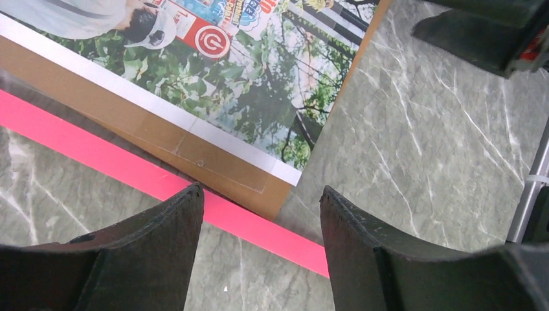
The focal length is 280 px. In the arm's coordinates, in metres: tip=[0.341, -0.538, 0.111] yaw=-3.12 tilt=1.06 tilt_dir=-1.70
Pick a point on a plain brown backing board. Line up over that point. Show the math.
Plain brown backing board: at (213, 172)
Spot straight below the gripper: (239, 193)
Offset right in the picture ≈ -0.022 m
Offset up in the picture ≈ 0.016 m
Picture right, in the arm's axes = (cos(yaw), sin(yaw)) = (cos(-3.12), sin(-3.12)) = (-1.000, -0.022)
Picture up, in the arm's axes = (-sin(yaw), cos(yaw)) = (0.022, -1.000)
Move = offset right · picture right + offset up · picture up = -0.022 · (-1.000, -0.022) + 0.016 · (0.022, -1.000) = (0.022, -0.016) m
Target = tip + move = (0.341, -0.538) + (0.022, -0.016) = (0.363, -0.554) m
Distance to move = √(0.022² + (-0.016)²) = 0.027 m
Lined up to begin with (within 0.02 m)? 0.027 ≥ 0.02, so no
